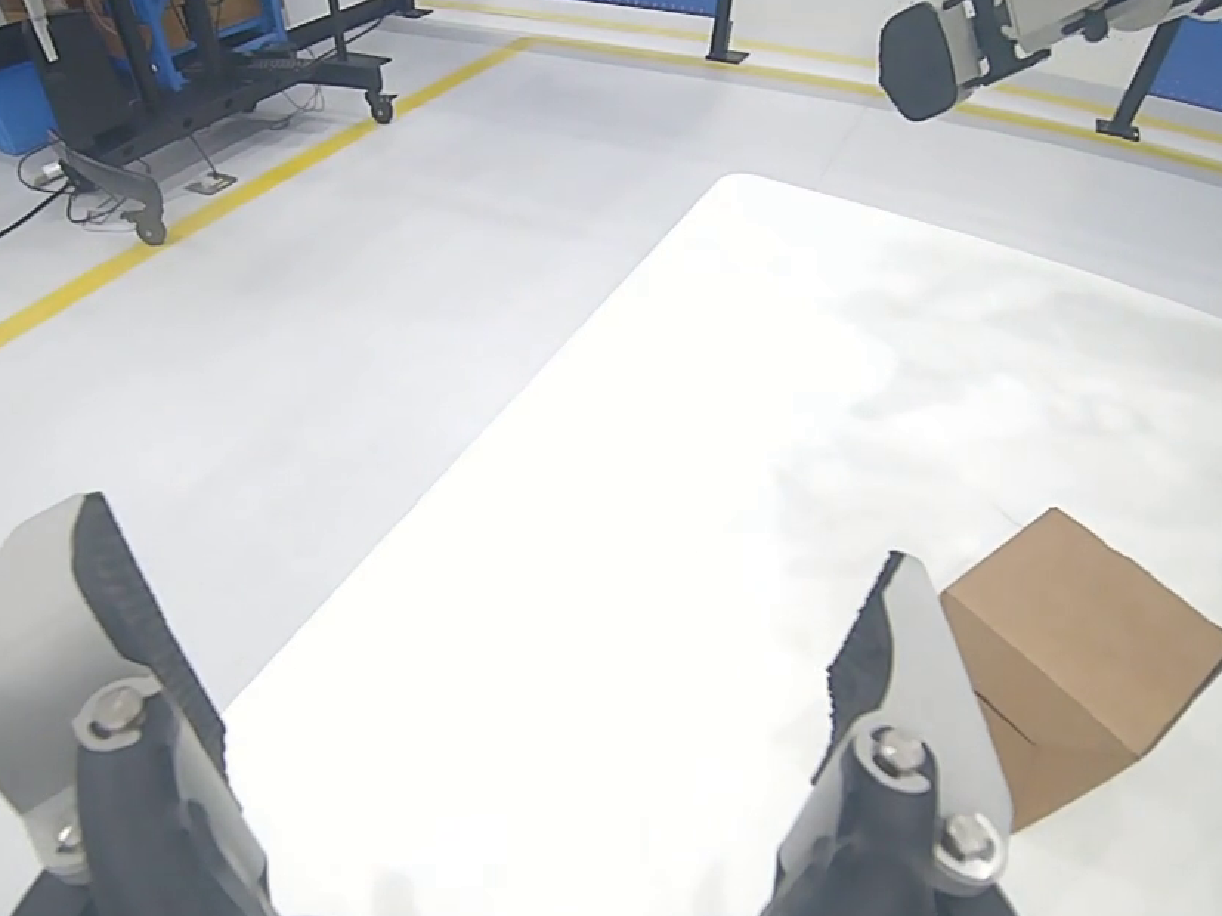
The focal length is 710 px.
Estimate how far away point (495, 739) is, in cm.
30.5
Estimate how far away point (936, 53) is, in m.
0.324
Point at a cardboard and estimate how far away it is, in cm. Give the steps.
Location: (1082, 658)
Edge pixels: (988, 557), (1142, 756)
Span in the image = √((1142 - 988)² + (756 - 557)²) = 252 px
Real span ≈ 8.5 cm
Distance = focal length × real span / span in the image = 710 × 8.5 / 252 = 23.9 cm
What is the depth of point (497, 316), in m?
1.612
